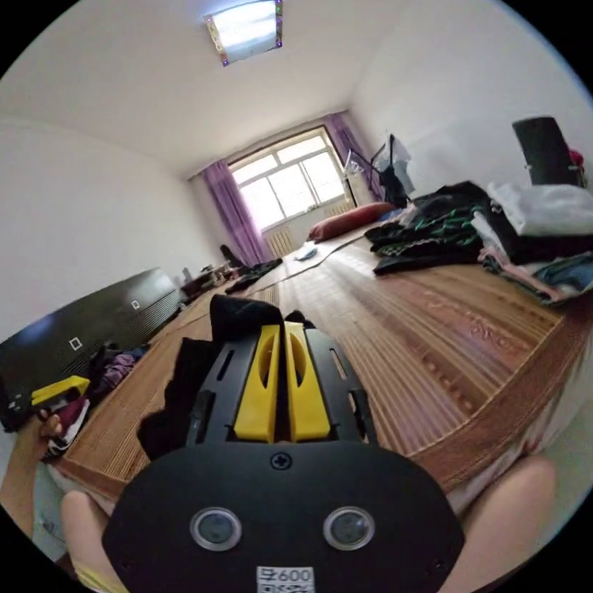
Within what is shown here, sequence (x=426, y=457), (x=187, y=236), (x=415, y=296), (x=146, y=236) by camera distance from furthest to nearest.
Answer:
(x=187, y=236) → (x=146, y=236) → (x=415, y=296) → (x=426, y=457)

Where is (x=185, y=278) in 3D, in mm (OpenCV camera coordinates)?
(-1873, -320, 3101)

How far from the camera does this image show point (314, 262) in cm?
141.9

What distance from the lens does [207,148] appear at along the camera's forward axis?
147.56 inches

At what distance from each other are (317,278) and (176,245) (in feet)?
10.72

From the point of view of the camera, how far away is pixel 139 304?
190.4 cm

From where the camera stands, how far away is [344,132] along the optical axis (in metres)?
4.35

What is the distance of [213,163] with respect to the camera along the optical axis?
4.55m

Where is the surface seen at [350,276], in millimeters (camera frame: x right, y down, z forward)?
(241, -89, 888)

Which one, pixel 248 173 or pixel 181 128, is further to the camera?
pixel 248 173

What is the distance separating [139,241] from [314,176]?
179.01 inches

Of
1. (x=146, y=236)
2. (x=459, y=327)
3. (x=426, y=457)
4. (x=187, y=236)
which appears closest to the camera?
(x=426, y=457)

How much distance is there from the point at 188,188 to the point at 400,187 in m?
5.03

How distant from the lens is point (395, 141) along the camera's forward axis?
2.74 m

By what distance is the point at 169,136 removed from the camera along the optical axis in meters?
2.67

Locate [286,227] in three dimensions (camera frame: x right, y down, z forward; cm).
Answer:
(-26.4, -185.0, 524.6)

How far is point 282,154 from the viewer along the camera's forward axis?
4797mm

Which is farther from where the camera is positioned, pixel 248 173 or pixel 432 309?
pixel 248 173

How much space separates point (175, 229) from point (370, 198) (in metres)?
3.91

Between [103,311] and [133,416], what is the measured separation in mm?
1563

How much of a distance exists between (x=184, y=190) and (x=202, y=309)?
14.001 feet

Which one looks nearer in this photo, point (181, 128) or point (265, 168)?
point (181, 128)

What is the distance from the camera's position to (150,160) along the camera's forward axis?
2.97 meters
